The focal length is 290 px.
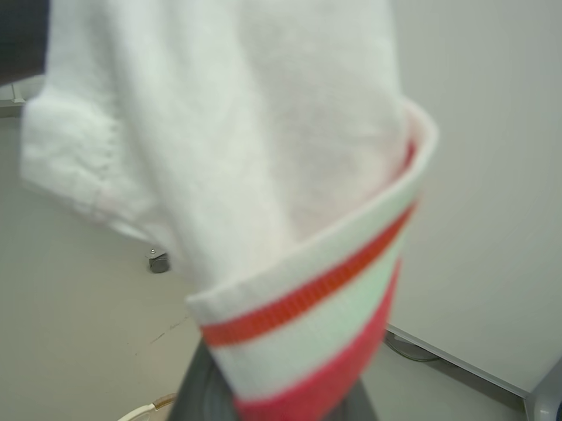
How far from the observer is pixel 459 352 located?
62.6 centimetres

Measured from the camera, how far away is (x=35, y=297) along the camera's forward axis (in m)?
0.690

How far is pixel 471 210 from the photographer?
0.530 meters

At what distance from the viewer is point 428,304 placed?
630mm

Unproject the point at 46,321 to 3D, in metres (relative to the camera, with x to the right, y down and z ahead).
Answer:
(-0.547, 0.260, 0.636)

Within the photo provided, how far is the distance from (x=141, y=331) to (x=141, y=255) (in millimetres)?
295

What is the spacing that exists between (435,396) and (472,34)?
2.377ft

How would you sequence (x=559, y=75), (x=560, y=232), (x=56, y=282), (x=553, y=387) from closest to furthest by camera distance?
(x=559, y=75) → (x=560, y=232) → (x=553, y=387) → (x=56, y=282)

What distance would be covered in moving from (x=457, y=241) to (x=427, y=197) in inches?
4.10

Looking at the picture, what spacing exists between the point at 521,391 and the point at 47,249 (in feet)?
4.231

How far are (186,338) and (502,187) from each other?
2.341 feet

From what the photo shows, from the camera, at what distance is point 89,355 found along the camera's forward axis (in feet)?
1.923

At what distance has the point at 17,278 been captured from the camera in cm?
73.4

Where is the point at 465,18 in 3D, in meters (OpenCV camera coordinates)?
(0.294, -0.308, 0.445)

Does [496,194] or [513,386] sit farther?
[513,386]

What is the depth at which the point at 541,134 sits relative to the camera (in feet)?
1.451

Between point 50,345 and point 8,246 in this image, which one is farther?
point 8,246

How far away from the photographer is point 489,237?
1.732 feet

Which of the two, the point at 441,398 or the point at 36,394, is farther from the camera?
the point at 441,398

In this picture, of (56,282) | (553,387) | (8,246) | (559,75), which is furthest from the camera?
(8,246)

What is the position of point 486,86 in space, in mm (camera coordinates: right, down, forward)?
(335, -203, 460)

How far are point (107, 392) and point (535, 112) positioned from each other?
0.893 m

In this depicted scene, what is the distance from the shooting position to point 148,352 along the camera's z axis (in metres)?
0.613
